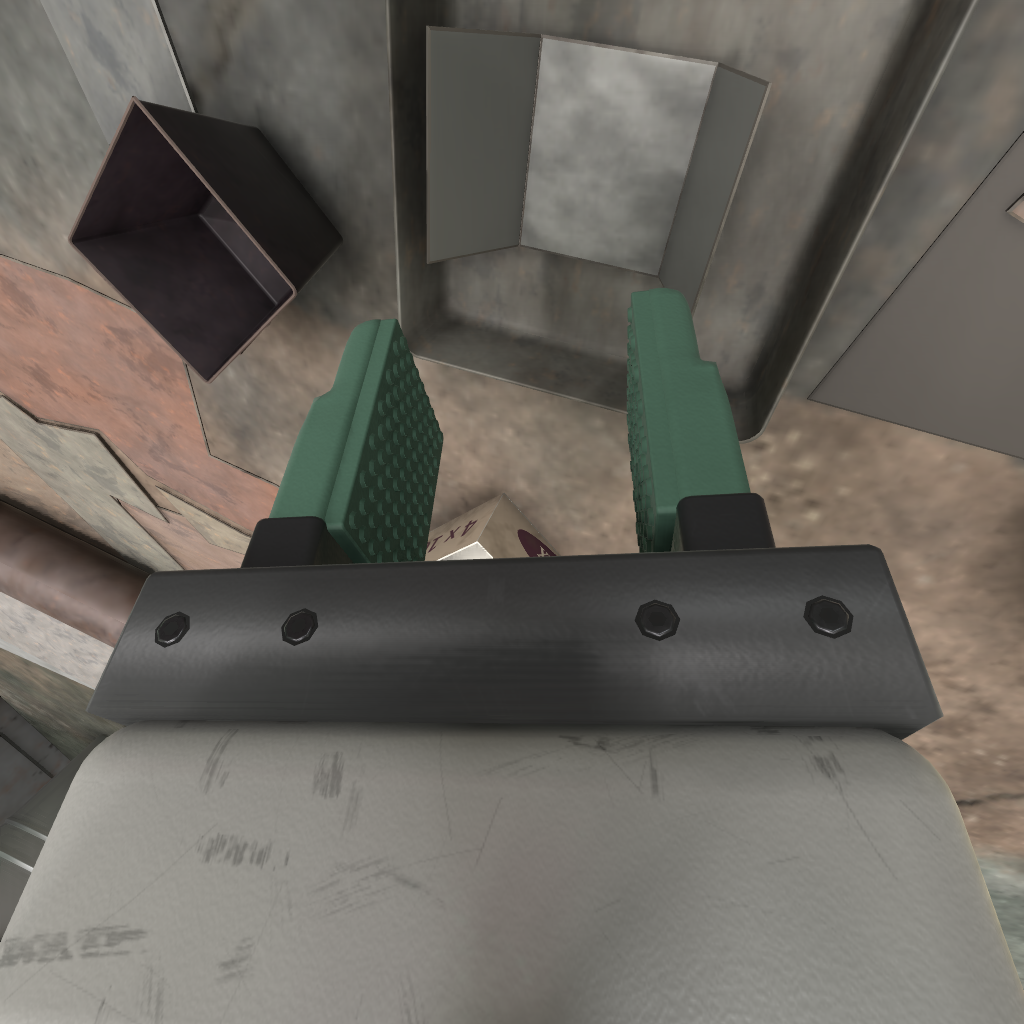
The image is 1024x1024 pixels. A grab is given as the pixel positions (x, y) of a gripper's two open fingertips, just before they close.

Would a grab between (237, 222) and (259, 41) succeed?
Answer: Yes

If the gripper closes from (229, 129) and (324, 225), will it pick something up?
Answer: No

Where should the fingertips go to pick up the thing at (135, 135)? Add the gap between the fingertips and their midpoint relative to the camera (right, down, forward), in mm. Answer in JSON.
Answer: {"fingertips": [[160, 93], [328, 324]], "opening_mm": 85, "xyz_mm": [-94, -106, 203]}

